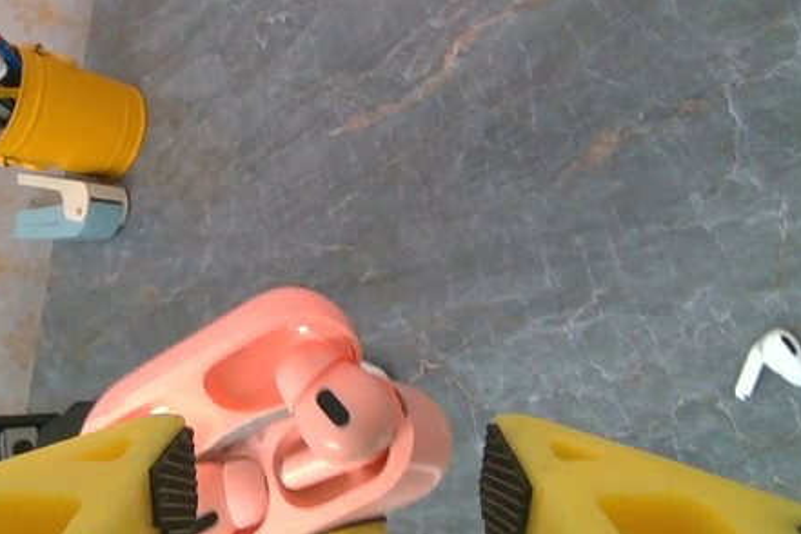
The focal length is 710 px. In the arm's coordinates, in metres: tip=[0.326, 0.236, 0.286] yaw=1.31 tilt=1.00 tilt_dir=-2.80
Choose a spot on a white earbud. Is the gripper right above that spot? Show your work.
White earbud: at (778, 349)
Spot straight below the gripper: (781, 417)
Gap right in the image ≈ 0.006 m
Gap up in the image ≈ 0.025 m
Image right, in the arm's axes = (cos(yaw), sin(yaw)) = (cos(1.31), sin(1.31)) = (0.258, 0.966)
Image up, in the arm's axes = (-sin(yaw), cos(yaw)) = (-0.966, 0.258)
Move = gap right * image right + gap up * image up = 0.006 * (0.258, 0.966) + 0.025 * (-0.966, 0.258) = (-0.023, 0.012) m
Target = tip + move = (0.326, 0.236) + (-0.023, 0.012) = (0.303, 0.248) m
Distance to move = sqrt((-0.023)^2 + 0.012^2) = 0.026 m
Lined up (within 0.02 m)? 0.026 >= 0.02, so no
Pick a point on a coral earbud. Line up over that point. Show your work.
Coral earbud: at (347, 411)
Spot straight below the gripper: (781, 417)
Gap right in the image ≈ -0.011 m
Gap up in the image ≈ 0.004 m
Image right, in the arm's axes = (cos(yaw), sin(yaw)) = (cos(1.31), sin(1.31)) = (0.258, 0.966)
Image up, in the arm's axes = (-sin(yaw), cos(yaw)) = (-0.966, 0.258)
Move = gap right * image right + gap up * image up = -0.011 * (0.258, 0.966) + 0.004 * (-0.966, 0.258) = (-0.007, -0.010) m
Target = tip + move = (0.326, 0.236) + (-0.007, -0.010) = (0.319, 0.226) m
Distance to move = sqrt((-0.007)^2 + (-0.010)^2) = 0.012 m
Lined up before moving (within 0.02 m)? 0.012 < 0.02, so yes
